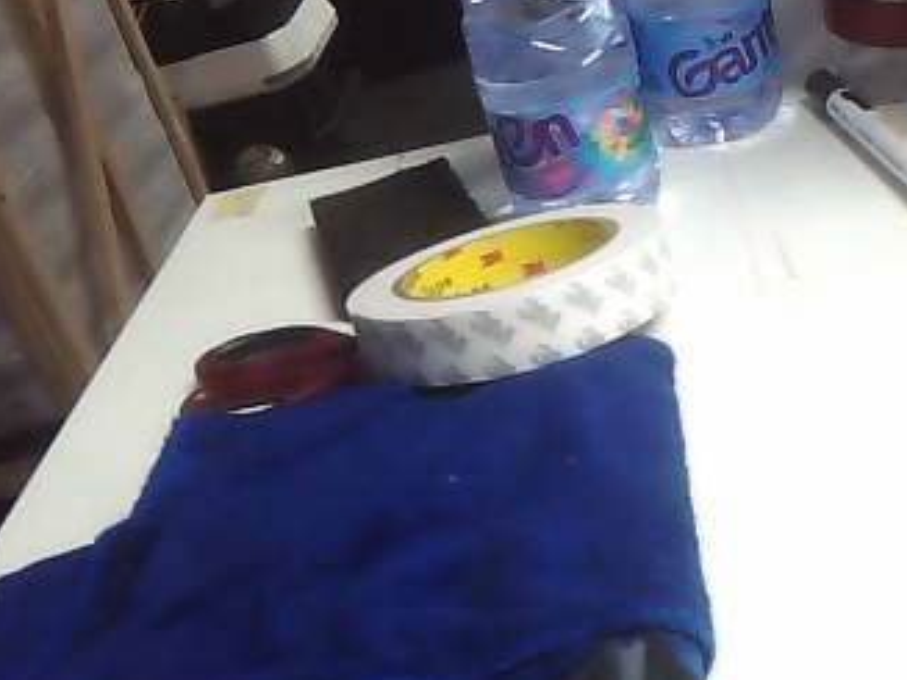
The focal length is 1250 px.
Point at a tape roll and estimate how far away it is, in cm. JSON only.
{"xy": [508, 287], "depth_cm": 42.2}
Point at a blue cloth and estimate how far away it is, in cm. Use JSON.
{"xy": [303, 645], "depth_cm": 33.0}
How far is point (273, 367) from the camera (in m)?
0.470
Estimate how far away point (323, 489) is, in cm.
38.2
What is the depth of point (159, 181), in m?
2.323
